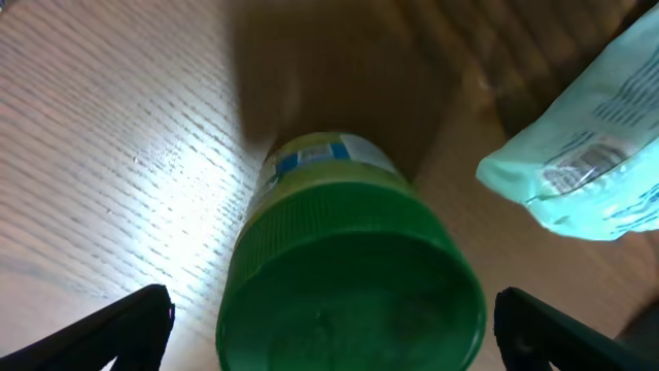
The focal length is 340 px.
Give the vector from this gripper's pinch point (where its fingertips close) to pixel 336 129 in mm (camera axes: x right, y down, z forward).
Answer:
(3, -59, 52)

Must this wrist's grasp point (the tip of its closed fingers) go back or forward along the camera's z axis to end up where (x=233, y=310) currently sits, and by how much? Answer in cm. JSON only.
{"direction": "back", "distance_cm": 2.0}

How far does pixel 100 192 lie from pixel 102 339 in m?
0.098

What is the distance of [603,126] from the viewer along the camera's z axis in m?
0.123

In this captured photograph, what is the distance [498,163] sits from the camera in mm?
134

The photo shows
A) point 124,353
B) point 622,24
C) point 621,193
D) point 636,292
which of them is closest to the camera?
point 124,353

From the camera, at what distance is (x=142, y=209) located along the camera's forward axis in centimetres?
15.1

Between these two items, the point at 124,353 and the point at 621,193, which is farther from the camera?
the point at 621,193

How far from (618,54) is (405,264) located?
0.137 metres

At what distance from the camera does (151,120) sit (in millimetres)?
137

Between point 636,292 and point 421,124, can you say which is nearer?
point 421,124

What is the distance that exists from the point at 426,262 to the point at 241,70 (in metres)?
0.104

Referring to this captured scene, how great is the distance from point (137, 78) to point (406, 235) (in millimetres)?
122

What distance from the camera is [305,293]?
0.076 metres

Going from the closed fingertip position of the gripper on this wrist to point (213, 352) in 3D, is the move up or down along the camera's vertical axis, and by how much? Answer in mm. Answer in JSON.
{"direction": "down", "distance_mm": 61}

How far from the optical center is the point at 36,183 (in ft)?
0.467

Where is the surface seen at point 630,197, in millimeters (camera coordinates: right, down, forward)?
(109, 4, 120)

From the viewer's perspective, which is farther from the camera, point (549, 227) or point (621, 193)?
point (549, 227)

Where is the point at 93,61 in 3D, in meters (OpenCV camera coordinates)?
(-0.092, -0.048, 0.127)

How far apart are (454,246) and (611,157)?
84 mm

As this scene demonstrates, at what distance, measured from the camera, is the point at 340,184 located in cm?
8.6

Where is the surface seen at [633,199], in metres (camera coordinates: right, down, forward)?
(0.110, 0.005, 0.121)

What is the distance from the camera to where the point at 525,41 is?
0.141m

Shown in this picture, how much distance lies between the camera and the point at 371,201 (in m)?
0.079

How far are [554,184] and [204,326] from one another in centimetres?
18.0

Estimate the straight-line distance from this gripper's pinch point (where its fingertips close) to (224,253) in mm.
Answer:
86

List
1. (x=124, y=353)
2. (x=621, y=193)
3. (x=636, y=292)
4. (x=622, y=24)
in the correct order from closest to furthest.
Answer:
1. (x=124, y=353)
2. (x=621, y=193)
3. (x=622, y=24)
4. (x=636, y=292)
